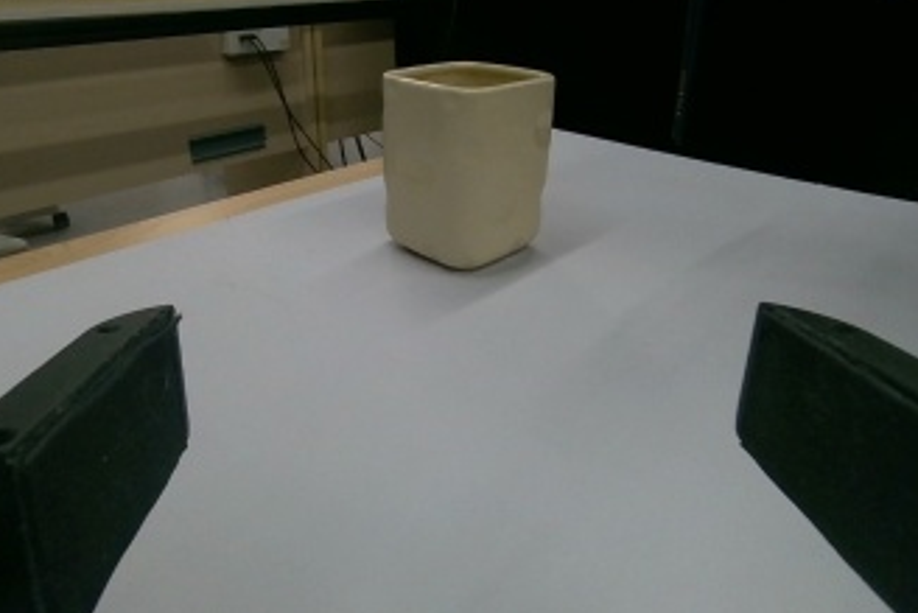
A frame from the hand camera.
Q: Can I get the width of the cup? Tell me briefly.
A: The width across the cup works out to 0.097 m.
